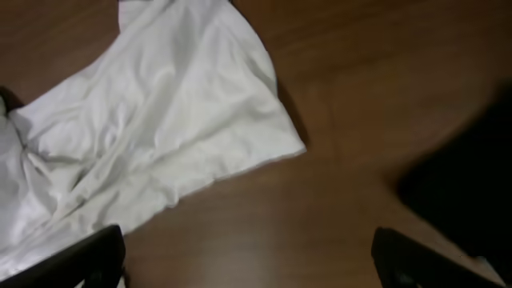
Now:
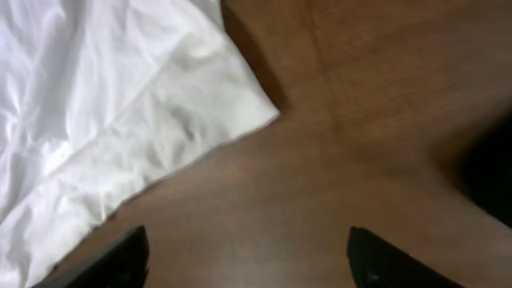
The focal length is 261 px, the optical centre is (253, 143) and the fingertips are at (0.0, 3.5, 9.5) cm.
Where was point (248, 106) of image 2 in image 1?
[287, 142]
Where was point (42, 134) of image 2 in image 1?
[141, 143]
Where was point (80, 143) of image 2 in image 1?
[165, 151]
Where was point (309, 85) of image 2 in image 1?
[324, 134]
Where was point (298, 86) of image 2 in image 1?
[318, 134]
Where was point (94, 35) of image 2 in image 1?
[187, 85]
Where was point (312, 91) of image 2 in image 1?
[325, 138]
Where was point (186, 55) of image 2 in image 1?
[255, 109]
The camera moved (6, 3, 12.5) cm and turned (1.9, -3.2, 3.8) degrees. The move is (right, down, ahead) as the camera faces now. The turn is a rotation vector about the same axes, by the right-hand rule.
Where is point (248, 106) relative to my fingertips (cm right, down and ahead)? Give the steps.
Match in image 1: (287, 142)
Lens distortion: small
Without the rotation = (287, 142) rotated by (-1.9, 3.2, -3.8) degrees = (302, 148)
Shift in x = 302 − 248 = 54 px
Pixels from centre = 302 − 253 = 49 px
Depth = (focal length × move right − pixels from centre × move ahead) / shift = (261 × 6 − 49 × 12.5) / 54 = (1566 − 612.5) / 54 = 953.5 / 54 = 17.7 cm
Right of the camera = (x − centre x) × depth / focal length = (248 − 253) × 17.7 / 261 = -0.3 cm
Down from the camera = (y − centre y) × depth / focal length = (106 − 143) × 17.7 / 261 = -2.5 cm
Offset = (right, down, depth) − fingertips = (-0.3, -2.5, 17.7) − (0.0, 3.5, 9.5) = (-0.3, -6.0, 8.2) cm
Between the fingers? no
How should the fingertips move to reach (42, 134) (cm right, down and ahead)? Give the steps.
Match in image 1: (141, 143)
Lens distortion: small
Without the rotation = (141, 143) rotated by (-1.9, 3.2, -3.8) degrees = (158, 158)
Shift in x = 158 − 42 = 116 px
Pixels from centre = 158 − 253 = -95 px
Depth = (focal length × move right − pixels from centre × move ahead) / shift = (261 × 6 − (-95) × 12.5) / 116 = (1566 − (-1187.5)) / 116 = 2753.5 / 116 = 23.7 cm
Right of the camera ≈ -19.4 cm
Down from the camera ≈ -0.9 cm
Offset = (right, down, depth) − fingertips = (-19.4, -0.9, 23.7) − (0.0, 3.5, 9.5) = (-19.4, -4.4, 14.2) cm
Between the fingers? no
